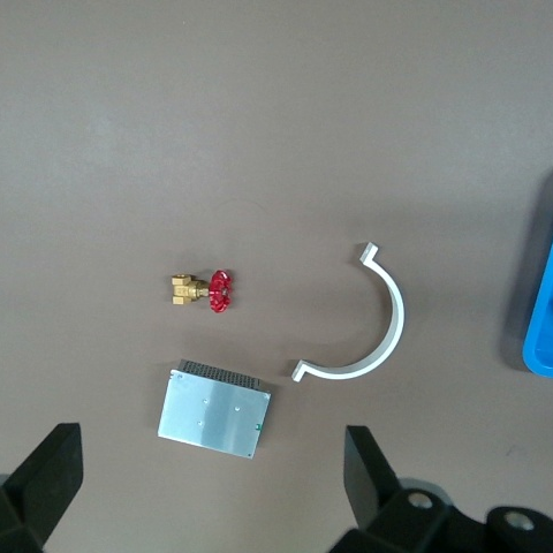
**Judging by the image, how wide do you think the grey metal box is?**
128 millimetres

**What is the distance between the camera and the grey metal box?**
571 millimetres

